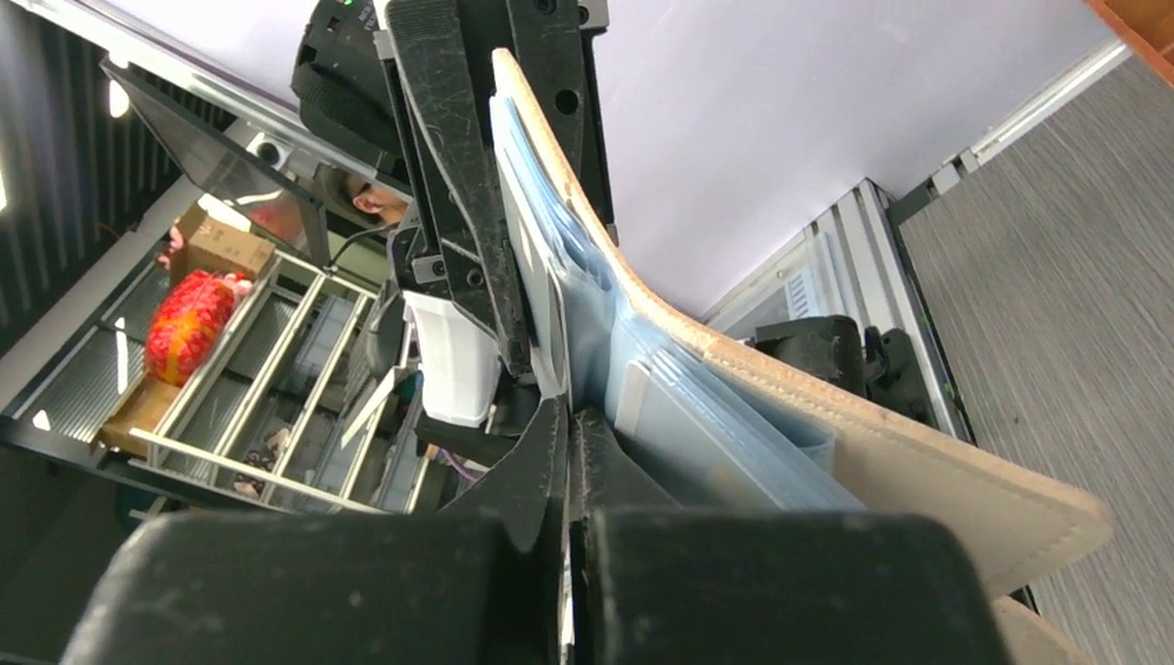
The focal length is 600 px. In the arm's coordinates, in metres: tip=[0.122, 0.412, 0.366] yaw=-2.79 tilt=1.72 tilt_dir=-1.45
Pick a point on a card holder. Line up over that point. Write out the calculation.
Card holder: at (886, 471)
Going straight down, the gripper lands: below the picture
Error right in the picture ≈ 0.054 m
Error up in the picture ≈ -0.051 m, ignoring height (the point only appears above the landing spot because of the viewpoint)
Picture right, in the arm's axes = (cos(yaw), sin(yaw)) = (cos(-2.79), sin(-2.79)) = (-0.939, -0.344)
Picture up, in the arm's axes = (-sin(yaw), cos(yaw)) = (0.344, -0.939)
Move = error right × picture right + error up × picture up = 0.054 × (-0.939, -0.344) + (-0.051) × (0.344, -0.939) = (-0.068, 0.029) m
New position = tip + move = (0.122, 0.412) + (-0.068, 0.029) = (0.054, 0.441) m
Length of the move = √((-0.068)² + 0.029²) = 0.074 m
Already lined up (within 0.02 m)? 0.074 ≥ 0.02, so no
